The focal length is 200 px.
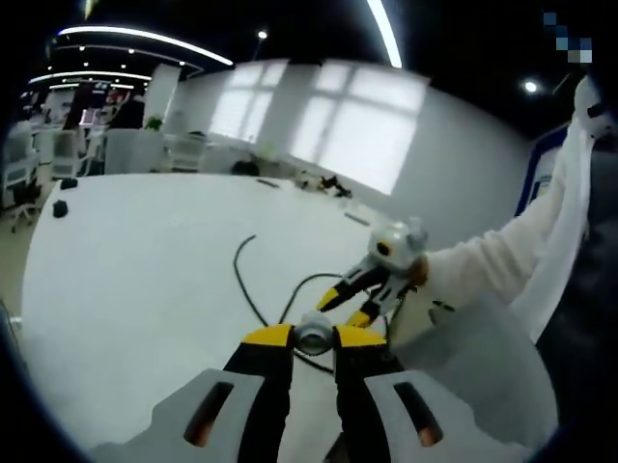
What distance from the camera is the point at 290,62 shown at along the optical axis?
2470 millimetres

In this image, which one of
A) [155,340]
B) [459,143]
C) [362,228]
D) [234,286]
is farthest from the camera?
[459,143]

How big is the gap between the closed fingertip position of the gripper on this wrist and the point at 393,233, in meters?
0.195

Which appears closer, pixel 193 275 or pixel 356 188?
pixel 193 275

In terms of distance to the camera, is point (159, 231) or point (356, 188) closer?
point (159, 231)

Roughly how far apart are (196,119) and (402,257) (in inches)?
201.39

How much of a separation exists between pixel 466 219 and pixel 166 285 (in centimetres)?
265.9

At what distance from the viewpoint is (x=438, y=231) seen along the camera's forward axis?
2.113 meters

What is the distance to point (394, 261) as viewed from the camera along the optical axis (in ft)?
0.892

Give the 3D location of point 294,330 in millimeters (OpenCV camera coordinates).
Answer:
(-9, 54, 105)

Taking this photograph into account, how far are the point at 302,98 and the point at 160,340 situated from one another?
316.4 centimetres

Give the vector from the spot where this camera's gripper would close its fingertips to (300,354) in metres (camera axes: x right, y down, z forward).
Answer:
(-0.021, 0.135, 0.170)

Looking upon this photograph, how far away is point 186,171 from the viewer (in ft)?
8.095

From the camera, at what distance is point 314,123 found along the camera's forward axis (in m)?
2.549

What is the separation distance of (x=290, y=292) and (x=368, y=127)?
8.036 ft

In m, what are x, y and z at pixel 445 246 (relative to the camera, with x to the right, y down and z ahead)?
(1.624, 0.160, 2.101)

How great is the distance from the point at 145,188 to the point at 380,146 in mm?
2395

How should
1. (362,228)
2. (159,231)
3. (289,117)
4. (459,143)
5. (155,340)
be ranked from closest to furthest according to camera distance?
(155,340) → (159,231) → (362,228) → (459,143) → (289,117)

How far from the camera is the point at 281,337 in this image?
0.296ft

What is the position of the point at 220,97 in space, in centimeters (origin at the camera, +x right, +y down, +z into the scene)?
(-187.3, -278.8, 322.9)

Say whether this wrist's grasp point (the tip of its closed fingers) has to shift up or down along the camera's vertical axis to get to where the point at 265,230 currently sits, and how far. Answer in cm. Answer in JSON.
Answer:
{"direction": "up", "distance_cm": 7.0}

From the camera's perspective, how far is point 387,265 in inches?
11.41

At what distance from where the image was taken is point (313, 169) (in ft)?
8.810

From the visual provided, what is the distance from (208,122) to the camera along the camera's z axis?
3473mm

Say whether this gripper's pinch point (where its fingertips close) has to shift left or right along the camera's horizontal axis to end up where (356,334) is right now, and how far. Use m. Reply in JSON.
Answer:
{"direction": "right", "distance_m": 0.019}

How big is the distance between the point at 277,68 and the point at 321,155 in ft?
6.204

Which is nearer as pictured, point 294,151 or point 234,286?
point 234,286
